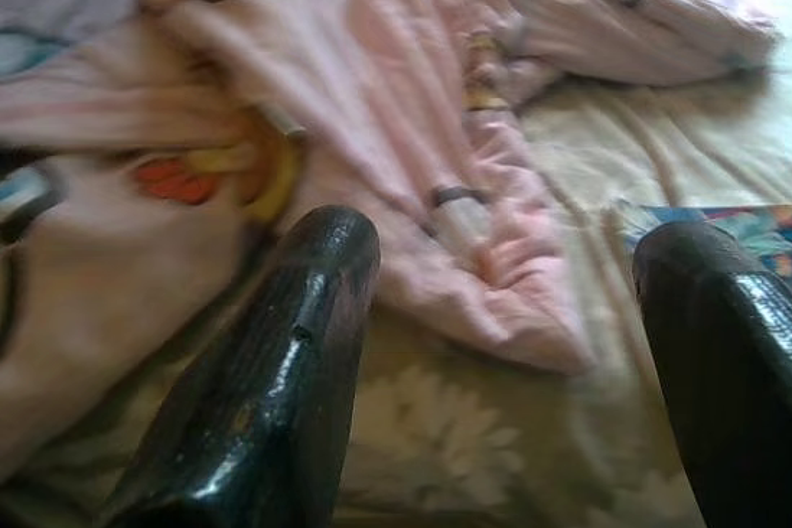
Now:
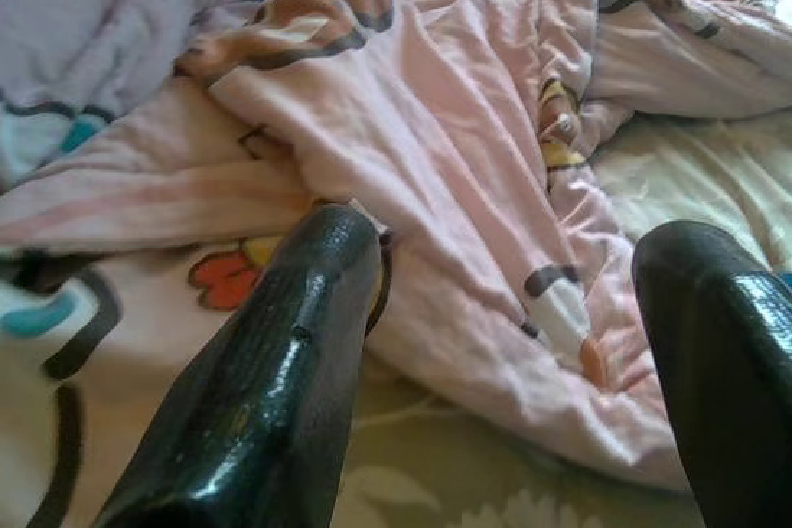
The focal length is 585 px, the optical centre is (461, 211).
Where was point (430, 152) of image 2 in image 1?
[357, 81]
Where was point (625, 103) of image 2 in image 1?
[554, 62]
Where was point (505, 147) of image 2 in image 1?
[429, 86]
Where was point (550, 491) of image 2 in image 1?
[437, 370]
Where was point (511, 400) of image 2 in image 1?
[404, 282]
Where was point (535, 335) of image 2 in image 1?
[434, 235]
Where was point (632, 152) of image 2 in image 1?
[558, 107]
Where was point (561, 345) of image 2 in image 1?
[459, 247]
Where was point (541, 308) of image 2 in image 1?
[445, 216]
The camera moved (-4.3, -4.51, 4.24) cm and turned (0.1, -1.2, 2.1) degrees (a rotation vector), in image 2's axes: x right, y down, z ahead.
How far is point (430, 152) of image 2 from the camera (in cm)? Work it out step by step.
In image 1: (357, 81)
Lens distortion: small
With the camera's turn undone = (357, 81) rotated by (-0.1, 1.2, -2.1) degrees = (365, 86)
Parallax in y = 86 − 152 = -66 px
Pixels from centre = 86 − 211 = -125 px
Depth = (focal length × move down − pixels from centre × move ahead) / parallax = (585 × (-4.51) − (-125) × 4.24) / (-66) = (-2638.35 − (-530)) / (-66) = -2108.35 / (-66) = 31.9 cm
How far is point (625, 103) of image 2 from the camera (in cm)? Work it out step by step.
In image 1: (554, 62)
Lens distortion: small
With the camera's turn undone = (554, 62) rotated by (-0.1, 1.2, -2.1) degrees = (561, 59)
Parallax in x = 561 − 625 = -64 px
Pixels from centre = 561 − 461 = 100 px
Depth = (focal length × move right − pixels from centre × move ahead) / parallax = (585 × (-4.3) − 100 × 4.24) / (-64) = (-2515.5 − 424) / (-64) = -2939.5 / (-64) = 45.9 cm
